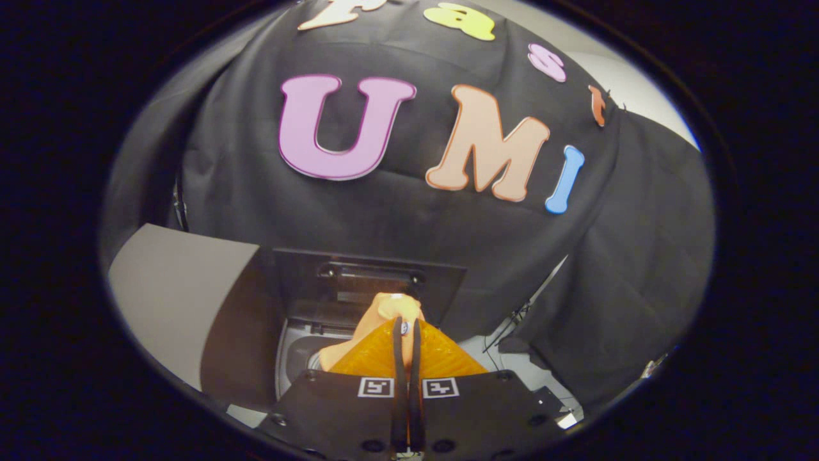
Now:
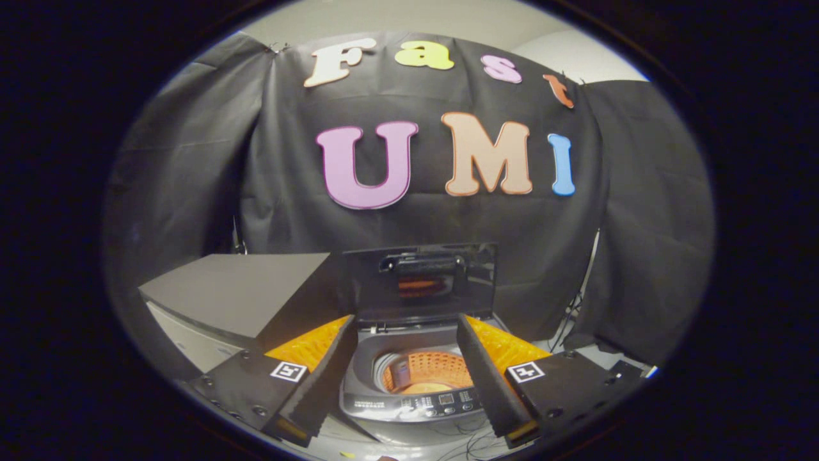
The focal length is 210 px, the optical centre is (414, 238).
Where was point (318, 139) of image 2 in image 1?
[284, 86]
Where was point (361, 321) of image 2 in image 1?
[294, 318]
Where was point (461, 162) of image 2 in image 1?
[456, 149]
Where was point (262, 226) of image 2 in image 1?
[201, 184]
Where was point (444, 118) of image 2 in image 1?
[456, 89]
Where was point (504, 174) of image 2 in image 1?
[501, 175]
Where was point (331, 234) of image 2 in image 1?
[276, 201]
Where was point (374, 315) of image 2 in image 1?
[309, 314]
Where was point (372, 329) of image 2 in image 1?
[306, 328]
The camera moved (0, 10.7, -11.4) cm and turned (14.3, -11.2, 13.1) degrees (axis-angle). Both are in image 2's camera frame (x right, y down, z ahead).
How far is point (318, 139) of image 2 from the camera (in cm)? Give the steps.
Match in image 1: (284, 86)
Lens distortion: too large to triangulate
Depth ≈ 52.7 cm
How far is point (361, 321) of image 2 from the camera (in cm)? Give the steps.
Match in image 1: (294, 318)
Lens distortion: too large to triangulate
Depth ≈ 45.8 cm
